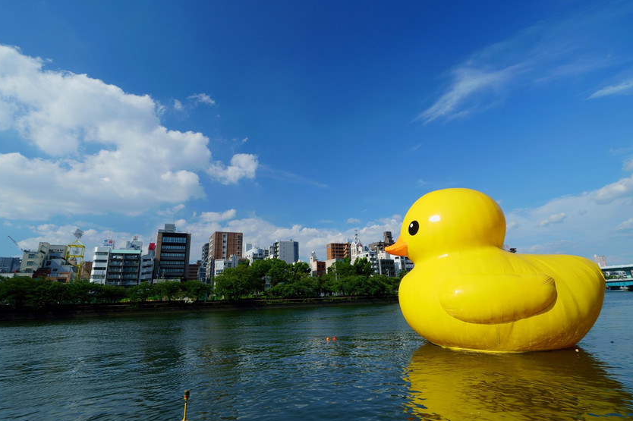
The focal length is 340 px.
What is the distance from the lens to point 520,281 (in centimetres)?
1276

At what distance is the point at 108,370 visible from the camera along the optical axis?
18.1 m

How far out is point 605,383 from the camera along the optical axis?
39.6 ft

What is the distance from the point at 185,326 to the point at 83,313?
32554 millimetres

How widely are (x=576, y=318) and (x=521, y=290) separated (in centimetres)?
307

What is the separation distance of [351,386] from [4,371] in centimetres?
1944

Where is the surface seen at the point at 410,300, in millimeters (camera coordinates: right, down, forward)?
(4283, 4070, 15662)

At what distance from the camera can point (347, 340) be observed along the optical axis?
2458 centimetres

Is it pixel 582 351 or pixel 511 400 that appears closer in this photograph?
pixel 511 400

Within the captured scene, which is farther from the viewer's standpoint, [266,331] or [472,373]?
[266,331]

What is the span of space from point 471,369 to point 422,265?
14.8ft

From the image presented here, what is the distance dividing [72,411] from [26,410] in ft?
6.26

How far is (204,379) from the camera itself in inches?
602

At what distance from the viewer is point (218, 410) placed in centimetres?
1105

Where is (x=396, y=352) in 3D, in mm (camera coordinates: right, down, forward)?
(4355, 7724, 18907)

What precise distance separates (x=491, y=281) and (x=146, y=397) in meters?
13.5

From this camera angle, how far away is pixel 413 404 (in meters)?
10.5

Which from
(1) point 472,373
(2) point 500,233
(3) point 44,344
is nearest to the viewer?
(1) point 472,373

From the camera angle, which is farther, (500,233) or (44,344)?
(44,344)

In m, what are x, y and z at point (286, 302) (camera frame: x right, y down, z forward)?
(-6.79, 21.00, 78.86)

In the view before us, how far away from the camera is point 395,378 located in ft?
44.3

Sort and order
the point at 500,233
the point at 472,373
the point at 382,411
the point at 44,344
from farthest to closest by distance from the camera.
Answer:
1. the point at 44,344
2. the point at 500,233
3. the point at 472,373
4. the point at 382,411

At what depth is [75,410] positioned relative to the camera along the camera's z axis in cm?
1195
